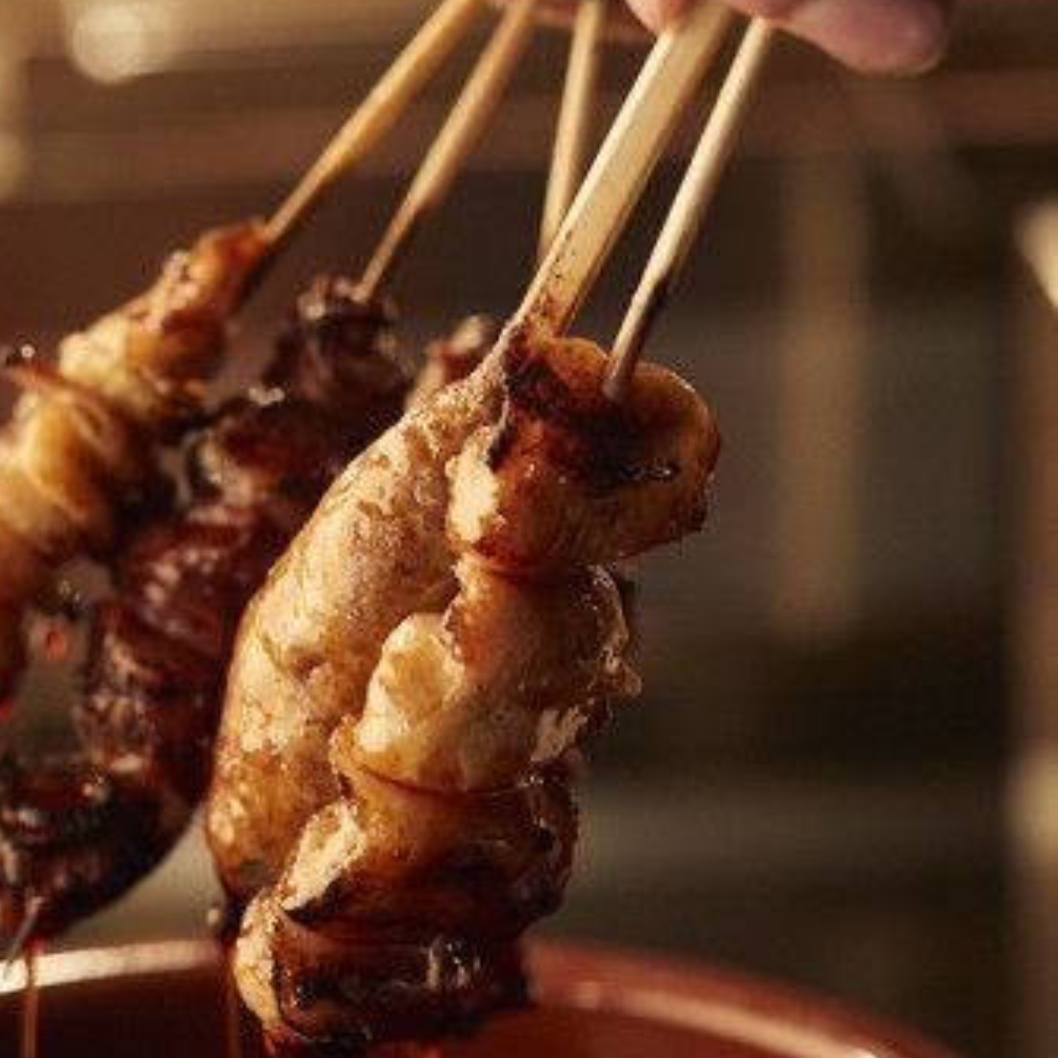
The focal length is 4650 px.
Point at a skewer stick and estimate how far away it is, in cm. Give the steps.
Location: (690, 206)
Edge pixels: (607, 396), (765, 20)
Span in the image = √((765 - 607)² + (396 - 20)²) = 408 px
Real span ≈ 4.2 cm
Distance from the camera = focal length · real span / span in the image = 4650 · 4.2 / 408 = 47.9 cm
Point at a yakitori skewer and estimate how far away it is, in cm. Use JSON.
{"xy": [456, 642], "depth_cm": 49.4}
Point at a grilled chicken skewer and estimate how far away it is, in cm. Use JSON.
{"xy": [61, 487], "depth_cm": 57.8}
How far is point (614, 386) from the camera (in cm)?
48.7
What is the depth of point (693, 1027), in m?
0.617
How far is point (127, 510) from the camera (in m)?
0.583
